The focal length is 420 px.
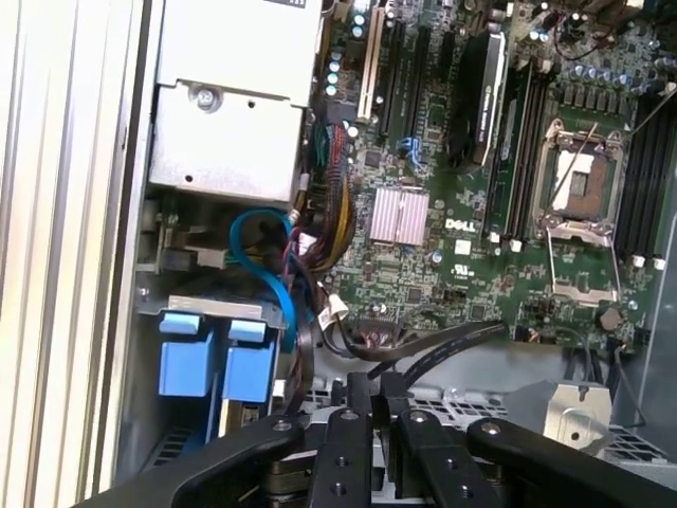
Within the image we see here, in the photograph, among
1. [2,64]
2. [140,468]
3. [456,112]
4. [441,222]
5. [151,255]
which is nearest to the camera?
[2,64]

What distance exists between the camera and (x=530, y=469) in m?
0.098

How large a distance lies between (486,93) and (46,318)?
0.270 meters

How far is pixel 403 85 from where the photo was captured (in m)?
0.329

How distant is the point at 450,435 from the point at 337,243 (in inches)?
6.81

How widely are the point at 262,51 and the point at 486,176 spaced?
227 mm

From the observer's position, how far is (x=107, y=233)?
0.577ft

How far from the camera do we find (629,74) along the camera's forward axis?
0.352 metres

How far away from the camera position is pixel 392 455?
119mm

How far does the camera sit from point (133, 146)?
0.174 meters

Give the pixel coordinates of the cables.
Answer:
[422,345]

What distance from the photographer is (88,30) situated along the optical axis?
166mm

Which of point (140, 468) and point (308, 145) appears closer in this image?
point (140, 468)

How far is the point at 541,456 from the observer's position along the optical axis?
0.098 metres

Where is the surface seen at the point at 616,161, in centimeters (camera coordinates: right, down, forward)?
(23.8, -8.4, 35.6)

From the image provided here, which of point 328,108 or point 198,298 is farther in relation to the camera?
point 328,108

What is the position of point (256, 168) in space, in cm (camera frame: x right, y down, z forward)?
(-3.7, -4.0, 18.6)

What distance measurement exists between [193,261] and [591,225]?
326 millimetres
